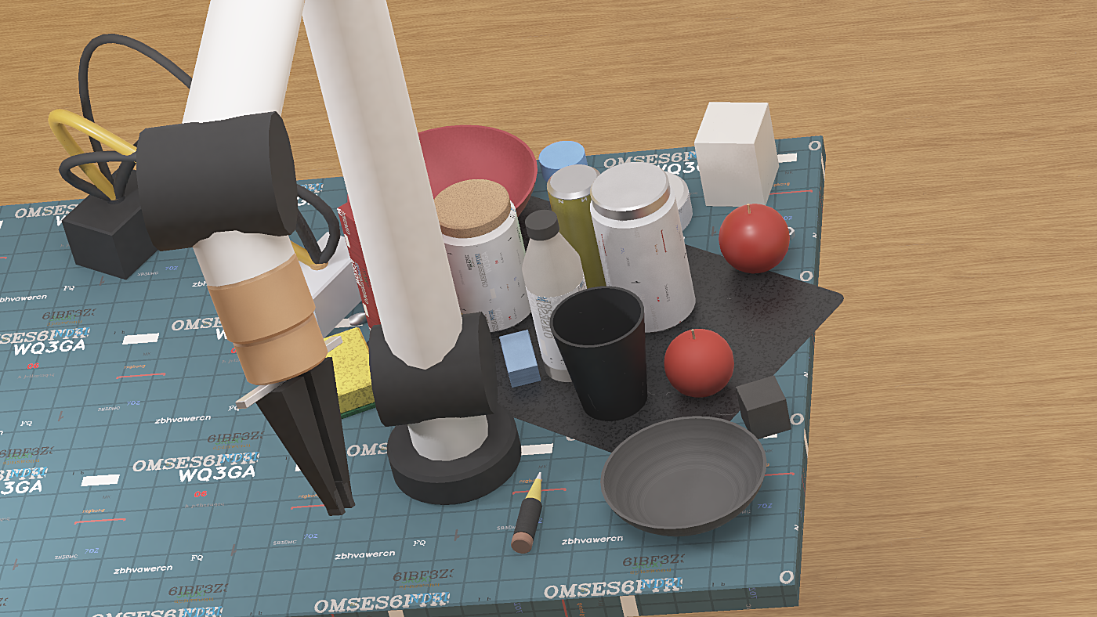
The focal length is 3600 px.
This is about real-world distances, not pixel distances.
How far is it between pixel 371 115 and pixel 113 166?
6.536ft

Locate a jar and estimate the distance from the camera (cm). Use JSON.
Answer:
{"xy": [484, 251], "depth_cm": 340.9}

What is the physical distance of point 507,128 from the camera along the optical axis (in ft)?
16.087

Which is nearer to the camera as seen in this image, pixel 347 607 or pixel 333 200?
pixel 347 607

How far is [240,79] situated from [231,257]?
13.9 centimetres

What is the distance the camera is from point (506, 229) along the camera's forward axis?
11.196 feet

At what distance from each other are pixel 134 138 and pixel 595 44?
658mm

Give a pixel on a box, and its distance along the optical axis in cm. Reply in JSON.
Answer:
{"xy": [736, 153], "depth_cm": 352.0}

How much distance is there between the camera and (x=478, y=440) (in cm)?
328.8

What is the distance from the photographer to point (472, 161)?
3665 mm

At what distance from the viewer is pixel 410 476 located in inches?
129.25

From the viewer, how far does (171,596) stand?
326.2 centimetres

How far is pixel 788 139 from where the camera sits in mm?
3636

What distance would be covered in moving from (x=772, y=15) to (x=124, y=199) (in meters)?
1.566

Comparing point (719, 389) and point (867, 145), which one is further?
point (867, 145)

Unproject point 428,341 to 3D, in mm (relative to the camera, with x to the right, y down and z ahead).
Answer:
(-107, 30, 3203)

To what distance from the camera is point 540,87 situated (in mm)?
4965

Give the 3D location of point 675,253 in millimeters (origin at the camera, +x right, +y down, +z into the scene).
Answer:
(120, -52, 3387)

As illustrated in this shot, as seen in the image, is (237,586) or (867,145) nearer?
(237,586)
